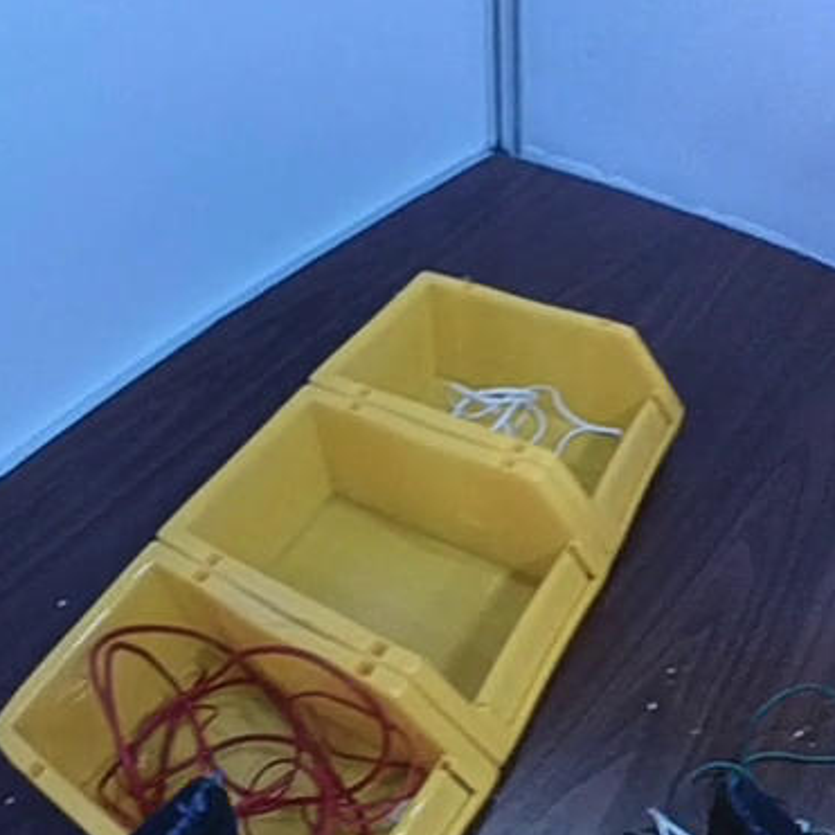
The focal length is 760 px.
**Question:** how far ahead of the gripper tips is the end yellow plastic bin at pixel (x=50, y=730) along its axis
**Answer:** 132 millimeters.

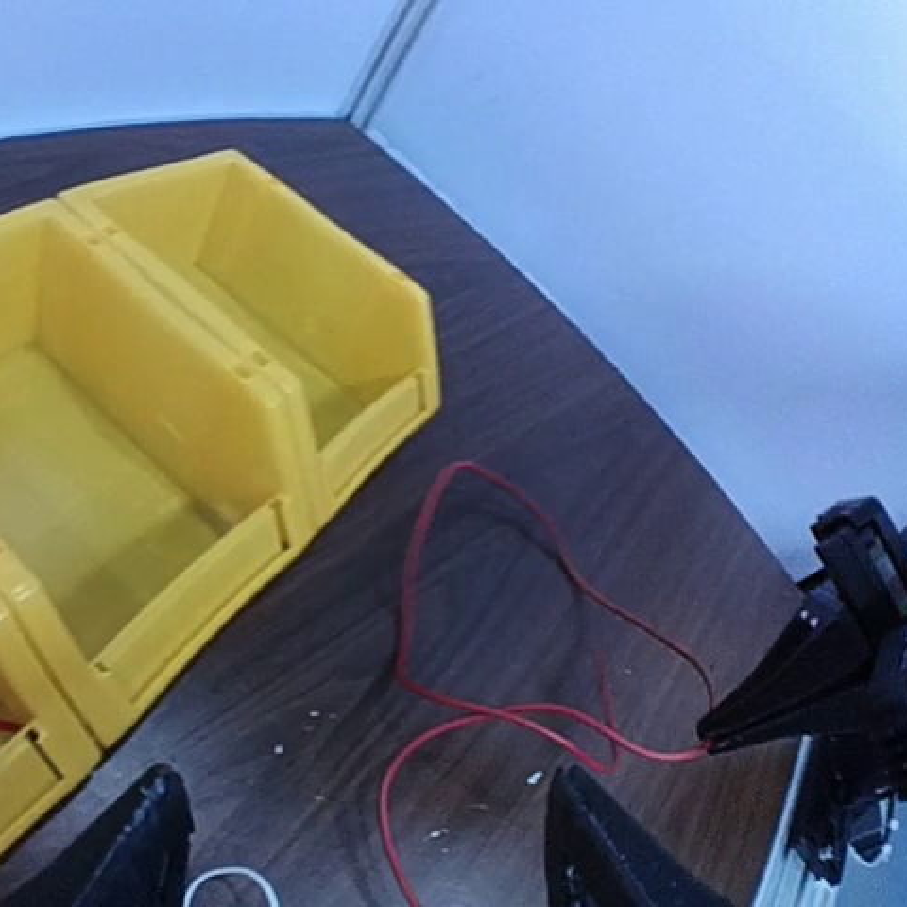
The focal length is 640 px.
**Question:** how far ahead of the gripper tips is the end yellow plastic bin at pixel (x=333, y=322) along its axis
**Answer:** 275 millimeters.

